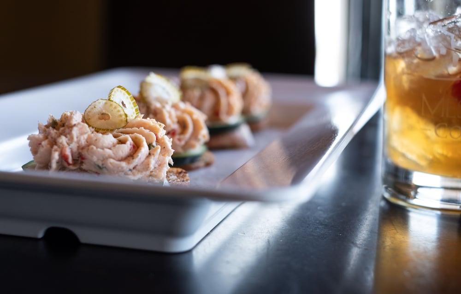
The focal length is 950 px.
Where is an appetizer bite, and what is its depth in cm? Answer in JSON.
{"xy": [105, 142], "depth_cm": 39.0}
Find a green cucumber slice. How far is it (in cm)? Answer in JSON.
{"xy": [224, 126], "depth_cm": 58.6}
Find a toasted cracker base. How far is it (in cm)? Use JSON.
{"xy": [232, 138], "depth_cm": 57.9}
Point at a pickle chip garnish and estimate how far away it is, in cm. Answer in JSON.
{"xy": [105, 115], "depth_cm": 40.4}
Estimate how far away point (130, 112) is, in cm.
41.3
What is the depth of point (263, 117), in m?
0.646
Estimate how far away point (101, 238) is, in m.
0.386
